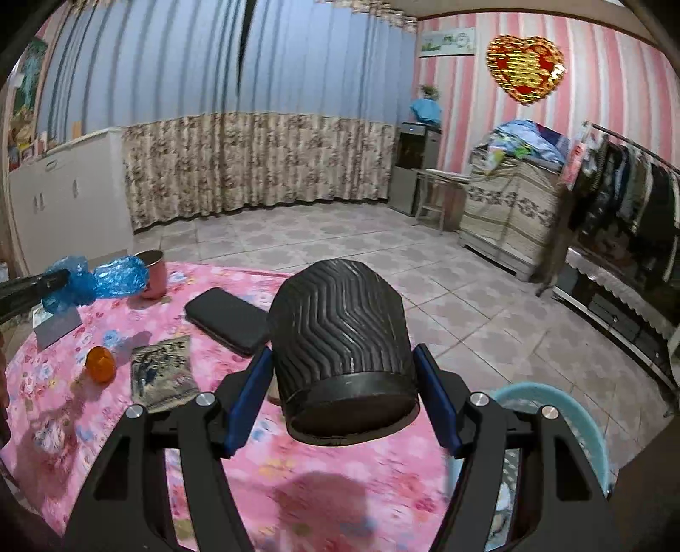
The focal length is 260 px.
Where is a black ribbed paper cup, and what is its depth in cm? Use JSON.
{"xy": [341, 340], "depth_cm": 9.4}
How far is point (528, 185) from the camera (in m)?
1.44
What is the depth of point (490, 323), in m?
1.20
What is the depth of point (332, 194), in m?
2.75
